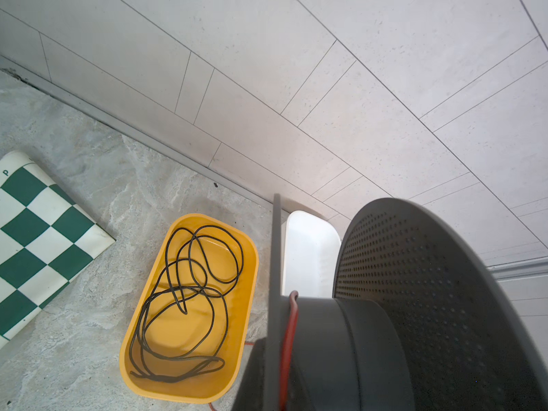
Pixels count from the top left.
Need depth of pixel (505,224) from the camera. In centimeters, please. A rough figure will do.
The depth is 52cm.
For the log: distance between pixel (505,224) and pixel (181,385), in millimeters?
roughly 712mm
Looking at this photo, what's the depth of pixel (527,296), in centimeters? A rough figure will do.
Pixel (527,296) sits about 60cm away.
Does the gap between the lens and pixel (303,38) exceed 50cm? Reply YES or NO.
NO
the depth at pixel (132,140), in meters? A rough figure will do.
Its depth is about 0.44m.
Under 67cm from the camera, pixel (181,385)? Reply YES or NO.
YES
